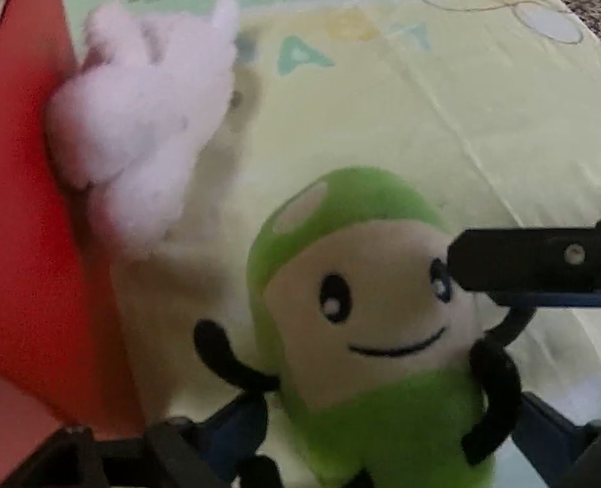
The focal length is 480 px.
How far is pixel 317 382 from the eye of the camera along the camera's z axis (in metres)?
0.125

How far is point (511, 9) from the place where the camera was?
0.348 meters

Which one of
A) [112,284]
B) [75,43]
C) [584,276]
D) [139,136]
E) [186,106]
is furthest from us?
[75,43]

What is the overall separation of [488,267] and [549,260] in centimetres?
1.5

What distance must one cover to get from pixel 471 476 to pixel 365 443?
0.032 metres

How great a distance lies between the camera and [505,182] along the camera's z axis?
0.241 m

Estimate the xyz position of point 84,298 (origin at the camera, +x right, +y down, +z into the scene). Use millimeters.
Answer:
(-73, 16, 147)

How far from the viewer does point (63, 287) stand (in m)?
0.128

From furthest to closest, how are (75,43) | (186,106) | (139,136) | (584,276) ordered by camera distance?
(75,43)
(186,106)
(139,136)
(584,276)

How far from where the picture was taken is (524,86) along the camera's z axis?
28.9 centimetres

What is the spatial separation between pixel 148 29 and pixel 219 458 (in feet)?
0.547

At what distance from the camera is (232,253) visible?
212 mm

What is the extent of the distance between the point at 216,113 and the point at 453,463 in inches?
6.85

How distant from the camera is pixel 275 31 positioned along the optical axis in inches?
11.89

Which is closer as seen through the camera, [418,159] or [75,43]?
[418,159]

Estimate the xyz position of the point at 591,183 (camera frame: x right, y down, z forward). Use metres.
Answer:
(0.172, -0.040, 0.246)

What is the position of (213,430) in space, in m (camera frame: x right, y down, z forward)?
(-0.023, 0.045, 0.111)

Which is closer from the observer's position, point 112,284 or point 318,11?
point 112,284

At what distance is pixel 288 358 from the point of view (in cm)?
13.0

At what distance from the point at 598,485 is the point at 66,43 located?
0.803ft

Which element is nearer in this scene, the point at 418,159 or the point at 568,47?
the point at 418,159

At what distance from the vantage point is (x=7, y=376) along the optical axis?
0.077m

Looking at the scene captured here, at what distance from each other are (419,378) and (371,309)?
0.022 metres
